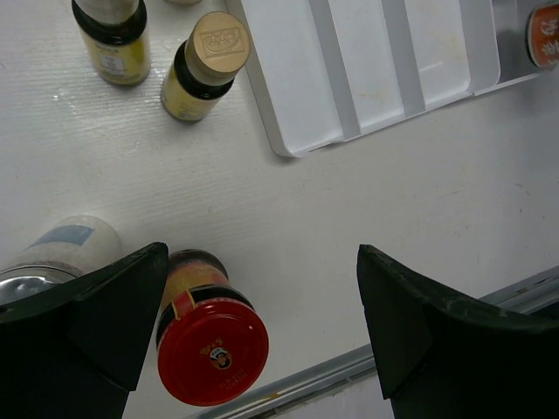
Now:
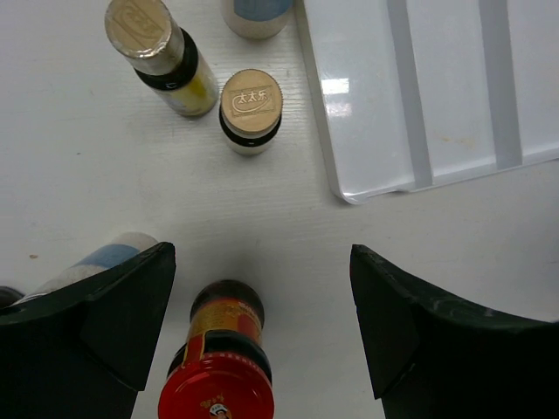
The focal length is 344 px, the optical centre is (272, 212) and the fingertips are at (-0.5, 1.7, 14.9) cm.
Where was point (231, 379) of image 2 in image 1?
[225, 321]
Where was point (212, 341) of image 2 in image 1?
[198, 293]
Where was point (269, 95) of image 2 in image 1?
[238, 36]
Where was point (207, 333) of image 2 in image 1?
[190, 289]
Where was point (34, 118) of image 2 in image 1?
out of view
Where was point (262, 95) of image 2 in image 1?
[231, 36]
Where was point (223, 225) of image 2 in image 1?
[173, 196]
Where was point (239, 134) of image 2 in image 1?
[205, 81]
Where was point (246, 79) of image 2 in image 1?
[214, 22]
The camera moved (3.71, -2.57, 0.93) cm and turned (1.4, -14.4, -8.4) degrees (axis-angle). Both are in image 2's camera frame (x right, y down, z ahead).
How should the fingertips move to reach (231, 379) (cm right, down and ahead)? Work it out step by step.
Match in image 1: (225, 321)
Lens distortion: small
Without the rotation = (225, 321) rotated by (-1.4, 14.4, 8.4) degrees = (295, 328)
Disparity in x = 295 - 231 = 64 px
Pixels from centre = 295 - 272 = 23 px
Depth = (focal length * move right - pixels from centre * move ahead) / disparity = (344 * 3.71 - 23 * 0.93) / 64 = (1276.24 - 21.39) / 64 = 1254.85 / 64 = 19.6 cm
Right of the camera = (x - centre x) * depth / focal length = (231 - 272) * 19.6 / 344 = -2.3 cm
Down from the camera = (y - centre y) * depth / focal length = (379 - 212) * 19.6 / 344 = 9.5 cm
From the fingertips = (right, down, depth) - fingertips = (-2.3, 9.5, 19.6) - (-0.5, 1.7, 14.9) = (-1.8, 7.8, 4.7) cm
Is that point where the fingertips would close? no
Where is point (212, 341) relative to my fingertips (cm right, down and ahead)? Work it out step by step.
Match in image 1: (198, 293)
Lens distortion: small
Without the rotation = (198, 293) rotated by (-1.4, 14.4, 8.4) degrees = (274, 295)
Disparity in x = 274 - 212 = 62 px
Pixels from centre = 274 - 272 = 2 px
Depth = (focal length * move right - pixels from centre * move ahead) / disparity = (344 * 3.71 - 2 * 0.93) / 62 = (1276.24 - 1.86) / 62 = 1274.38 / 62 = 20.6 cm
Right of the camera = (x - centre x) * depth / focal length = (212 - 272) * 20.6 / 344 = -3.6 cm
Down from the camera = (y - centre y) * depth / focal length = (341 - 212) * 20.6 / 344 = 7.7 cm
From the fingertips = (right, down, depth) - fingertips = (-3.6, 7.7, 20.6) - (-0.5, 1.7, 14.9) = (-3.1, 6.0, 5.7) cm
Is that point where the fingertips would close? no
